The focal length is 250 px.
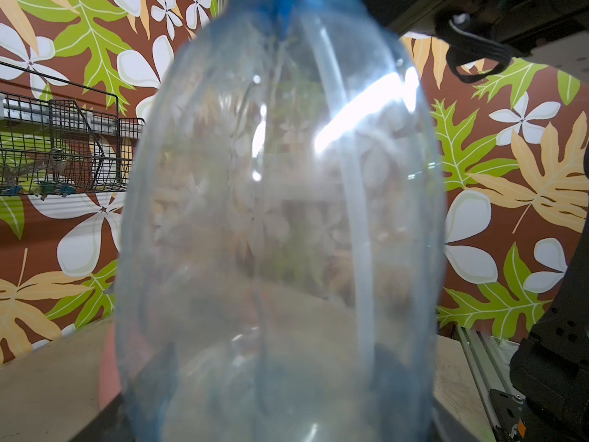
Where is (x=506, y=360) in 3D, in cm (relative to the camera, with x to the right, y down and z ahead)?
(42.9, 26.6, 54.2)

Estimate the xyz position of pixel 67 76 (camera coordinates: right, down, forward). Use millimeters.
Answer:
(-414, -247, 414)

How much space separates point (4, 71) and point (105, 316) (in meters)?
0.475

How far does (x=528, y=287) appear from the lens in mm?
581

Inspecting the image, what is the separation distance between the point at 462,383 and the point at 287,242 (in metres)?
0.538

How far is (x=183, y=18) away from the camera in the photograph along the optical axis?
622mm

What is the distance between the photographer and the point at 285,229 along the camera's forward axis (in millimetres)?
114

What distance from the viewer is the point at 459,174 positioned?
594 millimetres

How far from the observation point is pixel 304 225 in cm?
11.7

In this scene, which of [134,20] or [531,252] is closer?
[134,20]

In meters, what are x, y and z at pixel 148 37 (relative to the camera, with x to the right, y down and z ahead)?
(-0.340, -0.399, 0.542)

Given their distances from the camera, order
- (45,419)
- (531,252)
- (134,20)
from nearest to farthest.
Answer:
(45,419) → (134,20) → (531,252)

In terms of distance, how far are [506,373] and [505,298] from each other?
0.163 metres

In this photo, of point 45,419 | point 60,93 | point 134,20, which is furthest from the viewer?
point 134,20

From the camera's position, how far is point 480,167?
57.6cm

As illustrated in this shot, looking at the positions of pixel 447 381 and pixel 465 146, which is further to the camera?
pixel 465 146

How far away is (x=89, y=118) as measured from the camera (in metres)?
0.429

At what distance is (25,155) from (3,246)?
0.483ft

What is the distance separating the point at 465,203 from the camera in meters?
0.598

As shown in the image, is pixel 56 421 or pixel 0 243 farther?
pixel 0 243

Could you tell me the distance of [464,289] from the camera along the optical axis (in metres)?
0.631

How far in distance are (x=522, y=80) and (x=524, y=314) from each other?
463mm

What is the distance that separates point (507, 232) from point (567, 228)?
9.0cm
